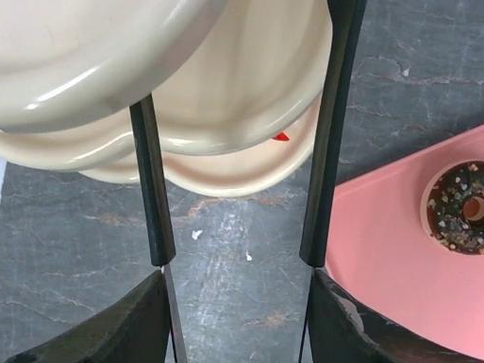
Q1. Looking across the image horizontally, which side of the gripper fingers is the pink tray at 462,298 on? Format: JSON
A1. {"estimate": "right"}

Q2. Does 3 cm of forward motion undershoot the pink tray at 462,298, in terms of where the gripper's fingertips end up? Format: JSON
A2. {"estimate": true}

